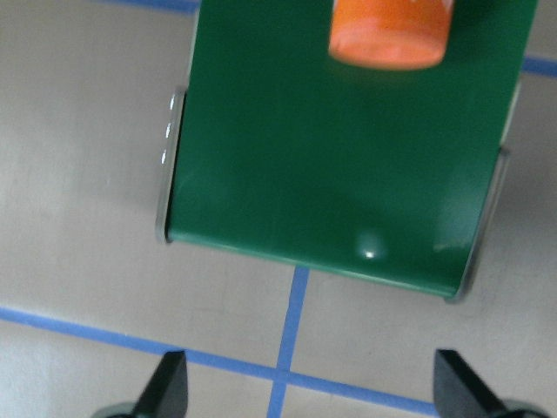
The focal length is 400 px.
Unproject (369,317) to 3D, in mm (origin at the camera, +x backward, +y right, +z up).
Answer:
(-279, 60, -75)

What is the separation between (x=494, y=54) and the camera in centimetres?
18.2

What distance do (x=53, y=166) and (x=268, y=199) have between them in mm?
176

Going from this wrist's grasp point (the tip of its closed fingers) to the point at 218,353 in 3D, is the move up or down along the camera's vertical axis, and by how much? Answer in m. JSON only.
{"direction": "down", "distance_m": 0.046}

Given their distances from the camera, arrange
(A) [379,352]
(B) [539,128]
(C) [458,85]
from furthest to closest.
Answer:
(A) [379,352] → (B) [539,128] → (C) [458,85]

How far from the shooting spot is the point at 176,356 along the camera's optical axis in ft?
0.449

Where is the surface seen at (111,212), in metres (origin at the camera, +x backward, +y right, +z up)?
(-0.283, -0.120, -0.003)

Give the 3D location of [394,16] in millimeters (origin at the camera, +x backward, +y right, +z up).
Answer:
(-153, 43, 73)

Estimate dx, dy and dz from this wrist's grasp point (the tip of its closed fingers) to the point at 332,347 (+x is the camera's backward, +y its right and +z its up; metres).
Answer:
(-0.124, 0.024, -0.040)

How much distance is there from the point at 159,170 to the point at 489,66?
205 mm

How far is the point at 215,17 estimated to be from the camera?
0.615ft

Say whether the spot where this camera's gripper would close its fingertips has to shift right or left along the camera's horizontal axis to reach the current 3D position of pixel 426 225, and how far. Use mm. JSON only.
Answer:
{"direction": "right", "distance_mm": 58}

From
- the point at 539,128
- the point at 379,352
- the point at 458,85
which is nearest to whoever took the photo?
the point at 458,85

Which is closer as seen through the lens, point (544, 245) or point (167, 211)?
point (167, 211)

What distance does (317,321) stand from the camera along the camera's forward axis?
28.2cm

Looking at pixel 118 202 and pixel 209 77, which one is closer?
pixel 209 77

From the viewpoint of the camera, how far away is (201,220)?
0.666 ft

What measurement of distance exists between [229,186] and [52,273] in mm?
179

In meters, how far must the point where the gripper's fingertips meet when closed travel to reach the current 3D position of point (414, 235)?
0.079

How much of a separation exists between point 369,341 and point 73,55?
0.281 m

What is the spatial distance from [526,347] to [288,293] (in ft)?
0.544

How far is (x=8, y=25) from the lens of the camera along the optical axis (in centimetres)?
26.9

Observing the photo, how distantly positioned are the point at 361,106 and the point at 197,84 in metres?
0.078

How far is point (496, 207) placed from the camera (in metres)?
0.262

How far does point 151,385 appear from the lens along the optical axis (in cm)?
11.8

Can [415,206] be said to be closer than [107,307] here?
Yes

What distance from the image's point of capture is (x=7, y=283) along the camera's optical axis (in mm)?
297
